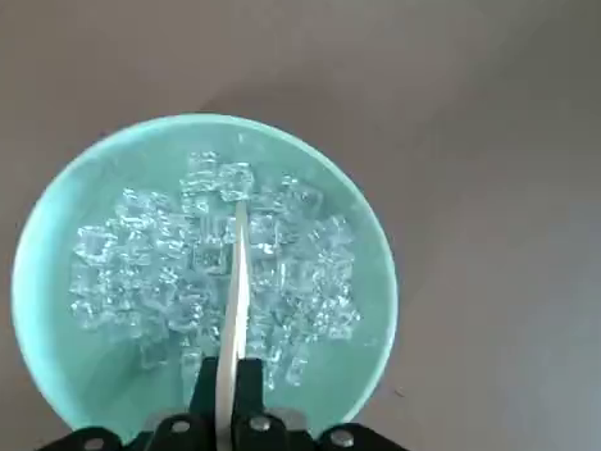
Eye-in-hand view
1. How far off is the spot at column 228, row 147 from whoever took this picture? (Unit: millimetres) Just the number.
271
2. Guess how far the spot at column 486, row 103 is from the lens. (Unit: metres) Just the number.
0.344
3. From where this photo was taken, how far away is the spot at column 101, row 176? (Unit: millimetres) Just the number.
258
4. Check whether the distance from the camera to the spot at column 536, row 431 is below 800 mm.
Yes.
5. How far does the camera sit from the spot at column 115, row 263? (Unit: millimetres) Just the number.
299
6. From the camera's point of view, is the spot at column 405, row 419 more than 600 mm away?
No.
